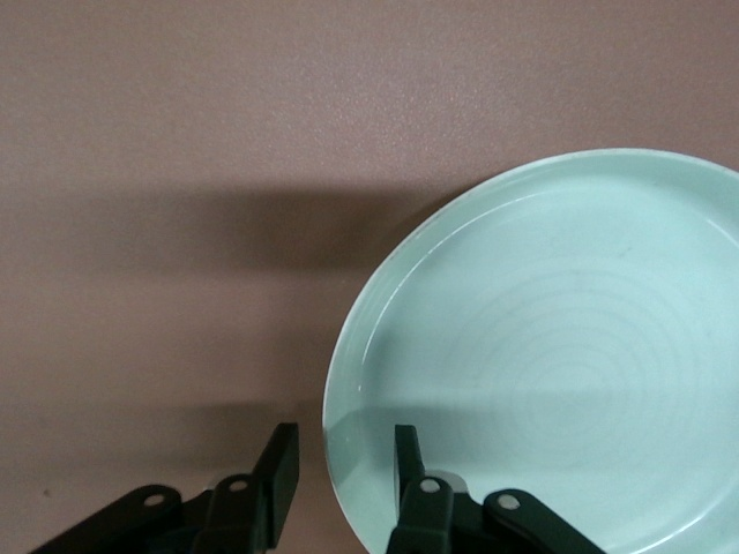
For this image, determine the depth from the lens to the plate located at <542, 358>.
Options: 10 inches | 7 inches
7 inches
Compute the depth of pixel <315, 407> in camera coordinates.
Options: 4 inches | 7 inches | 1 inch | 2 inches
7 inches
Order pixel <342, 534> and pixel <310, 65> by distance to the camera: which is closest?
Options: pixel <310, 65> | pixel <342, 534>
pixel <310, 65>
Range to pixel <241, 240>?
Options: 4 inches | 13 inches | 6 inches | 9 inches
6 inches
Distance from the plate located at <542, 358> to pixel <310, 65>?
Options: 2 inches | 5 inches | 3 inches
5 inches
